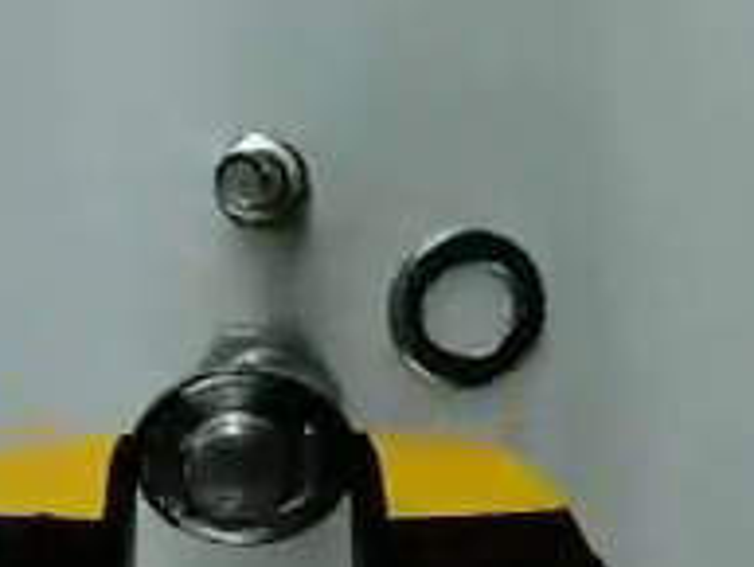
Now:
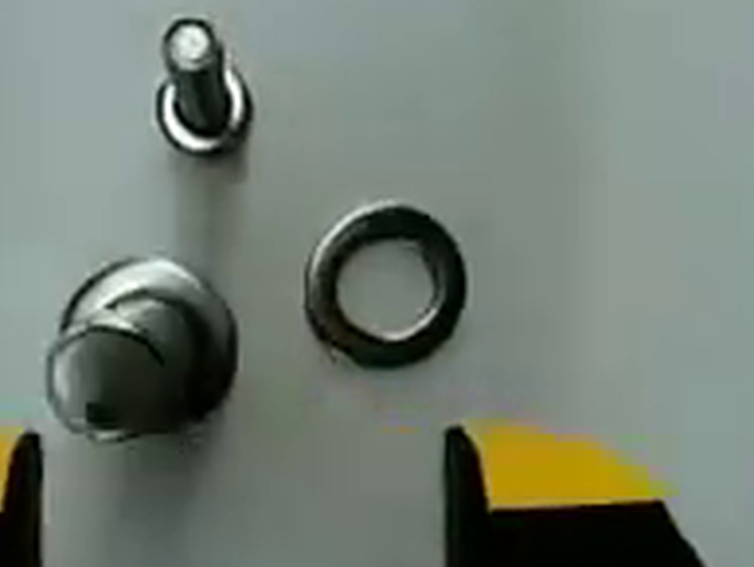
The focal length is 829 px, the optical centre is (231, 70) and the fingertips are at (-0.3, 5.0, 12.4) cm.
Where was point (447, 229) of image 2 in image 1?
[518, 245]
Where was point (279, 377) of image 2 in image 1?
[377, 406]
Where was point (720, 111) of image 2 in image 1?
out of view
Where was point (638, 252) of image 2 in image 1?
[701, 226]
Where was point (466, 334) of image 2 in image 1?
[550, 340]
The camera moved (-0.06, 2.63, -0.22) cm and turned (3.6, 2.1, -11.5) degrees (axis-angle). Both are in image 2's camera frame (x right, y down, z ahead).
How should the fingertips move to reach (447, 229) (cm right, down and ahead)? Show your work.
Same point in image 1: (518, 245)
Lens distortion: large, but it mostly cancels out here
With the camera's turn undone = (518, 245) rotated by (-3.6, -2.1, 11.5) degrees = (443, 349)
Shift in y = 349 - 229 = 120 px
Pixels from centre = 349 - 70 = 279 px
Depth = (focal length × move down - pixels from centre × move ahead) / shift = (829 × 2.63 - 279 × (-0.22)) / 120 = (2180.27 - (-61.38)) / 120 = 2241.65 / 120 = 18.7 cm
Right of the camera ≈ 5.0 cm
Down from the camera ≈ 3.7 cm
From the fingertips = (right, down, depth) - fingertips = (5.0, 3.7, 18.7) - (-0.3, 5.0, 12.4) = (5.3, -1.3, 6.3) cm
Between the fingers? no
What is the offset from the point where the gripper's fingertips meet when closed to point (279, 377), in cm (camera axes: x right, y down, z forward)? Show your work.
Same point in image 1: (377, 406)
Lens distortion: too large to triangulate
Estimated depth ≈ 17.4 cm
Right of the camera ≈ 1.0 cm
Down from the camera ≈ 6.8 cm
From the fingertips = (right, down, depth) - fingertips = (1.0, 6.8, 17.4) - (-0.3, 5.0, 12.4) = (1.3, 1.8, 5.0) cm
Between the fingers? no
